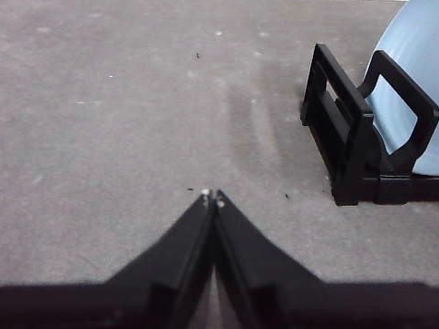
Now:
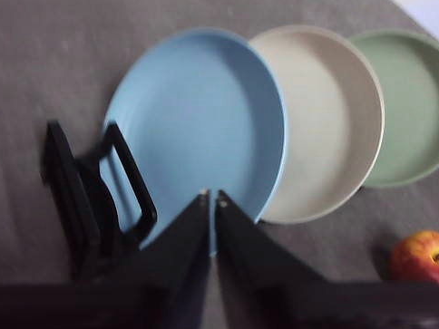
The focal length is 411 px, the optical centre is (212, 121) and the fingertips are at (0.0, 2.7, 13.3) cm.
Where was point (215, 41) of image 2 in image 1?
out of view
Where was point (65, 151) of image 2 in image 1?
[334, 64]
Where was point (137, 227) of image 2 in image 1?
[411, 140]
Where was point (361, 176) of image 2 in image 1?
out of view
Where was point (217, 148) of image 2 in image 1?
out of view
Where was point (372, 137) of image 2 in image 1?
out of view
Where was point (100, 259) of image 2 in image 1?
[365, 174]
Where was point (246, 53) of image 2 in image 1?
out of view
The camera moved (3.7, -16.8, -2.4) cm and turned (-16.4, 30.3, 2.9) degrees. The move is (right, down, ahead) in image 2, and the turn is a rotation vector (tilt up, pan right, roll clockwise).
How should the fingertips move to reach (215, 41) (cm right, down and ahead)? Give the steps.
Same point in image 1: out of view, so can't triangulate
Estimated depth: about 36.6 cm
Right of the camera = (x - centre x) * depth / focal length = (215 - 212) * 36.6 / 411 = 0.3 cm
Down from the camera = (y - centre y) * depth / focal length = (41 - 121) * 36.6 / 411 = -7.1 cm
From the fingertips = (right, down, depth) - fingertips = (0.3, -7.1, 36.6) - (0.0, 2.7, 13.3) = (0.3, -9.8, 23.3) cm
Between the fingers? no
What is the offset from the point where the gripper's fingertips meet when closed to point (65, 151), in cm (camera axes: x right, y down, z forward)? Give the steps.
Same point in image 1: (334, 64)
Lens distortion: small
Without the rotation = (334, 64) rotated by (16.4, -30.3, -2.9) degrees = (104, -67)
Disparity in y = -67 - 151 = -218 px
Pixels from centre = -67 - 121 = -188 px
Depth = (focal length * move down - pixels from centre * move ahead) / disparity = (411 * (-16.8) - (-188) * (-2.4)) / (-218) = (-6904.8 - 451.2) / (-218) = -7356 / (-218) = 33.7 cm
Right of the camera = (x - centre x) * depth / focal length = (65 - 212) * 33.7 / 411 = -12.1 cm
Down from the camera = (y - centre y) * depth / focal length = (151 - 121) * 33.7 / 411 = 2.5 cm
From the fingertips = (right, down, depth) - fingertips = (-12.1, 2.5, 33.7) - (0.0, 2.7, 13.3) = (-12.1, -0.2, 20.4) cm
Between the fingers? no
